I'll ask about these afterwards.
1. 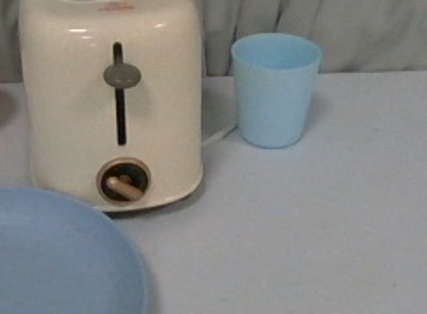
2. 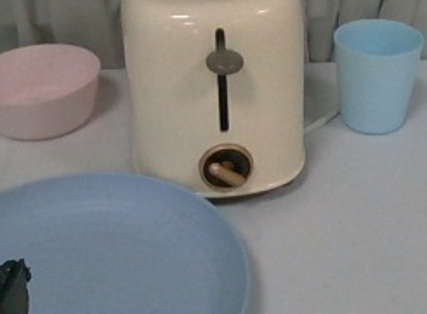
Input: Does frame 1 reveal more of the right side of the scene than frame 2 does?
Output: yes
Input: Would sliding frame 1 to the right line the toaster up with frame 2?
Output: yes
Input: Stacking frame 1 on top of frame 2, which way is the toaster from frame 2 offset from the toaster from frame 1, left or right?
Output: right
